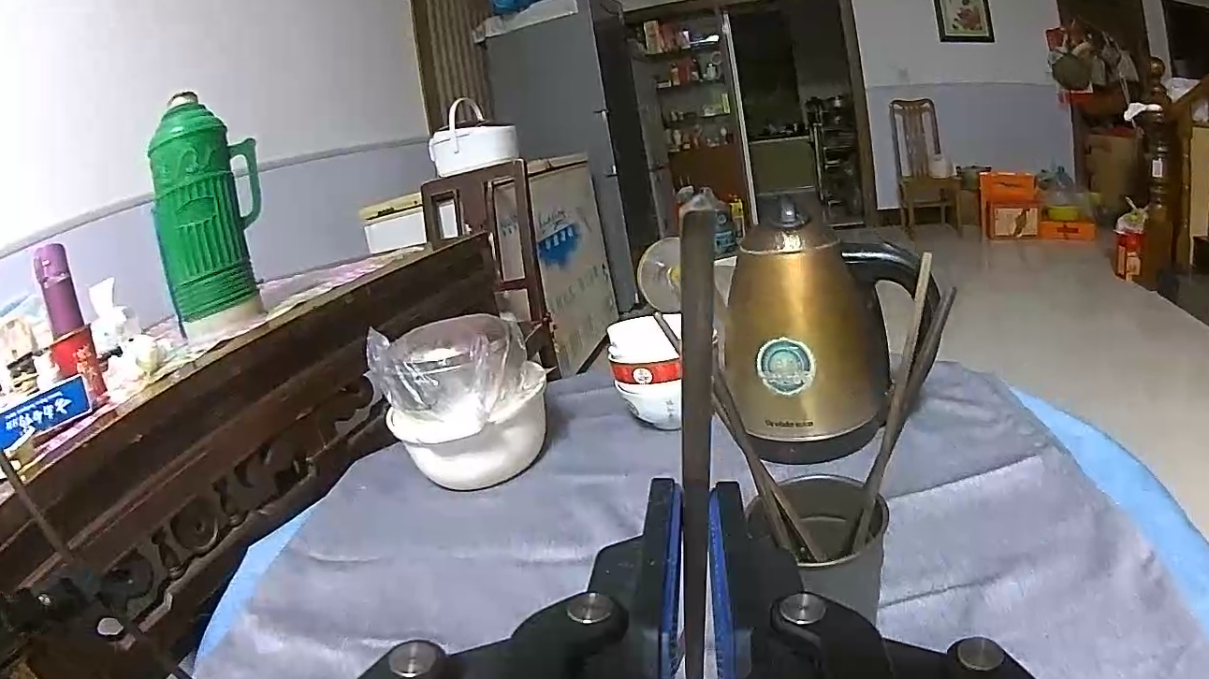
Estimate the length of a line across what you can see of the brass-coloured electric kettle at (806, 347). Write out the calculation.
Physical span ~ 21.2 cm
Edge pixels: (779, 461), (835, 234)
Apparent span = sqrt((835 - 779)**2 + (461 - 234)**2) = 234 px
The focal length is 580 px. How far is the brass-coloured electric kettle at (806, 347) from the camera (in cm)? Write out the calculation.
Distance = focal length * physical span / apparent span = 580 * 21.2 / 234 = 52.5 cm
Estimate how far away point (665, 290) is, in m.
2.704
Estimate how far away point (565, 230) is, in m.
2.304
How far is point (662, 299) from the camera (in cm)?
272.6
